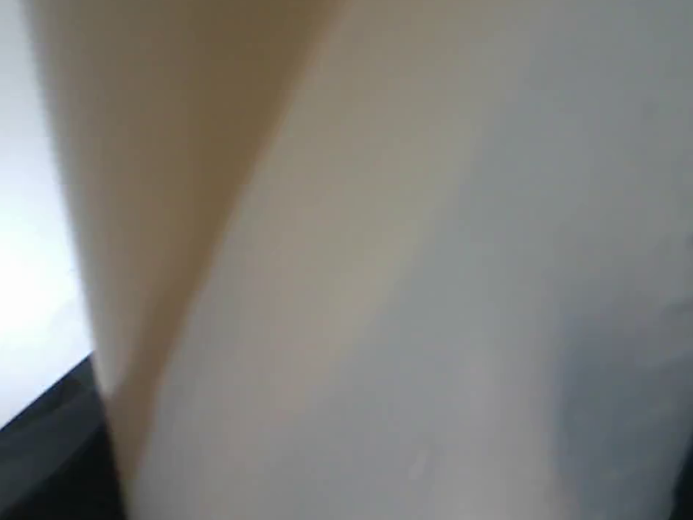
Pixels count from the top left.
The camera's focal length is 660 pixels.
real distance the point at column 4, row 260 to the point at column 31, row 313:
55 mm
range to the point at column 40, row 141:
298 mm
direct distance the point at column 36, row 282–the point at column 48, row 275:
7 mm
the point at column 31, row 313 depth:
376 mm
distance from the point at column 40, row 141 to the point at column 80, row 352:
193 mm
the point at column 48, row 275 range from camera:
367 mm
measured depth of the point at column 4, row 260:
330 mm
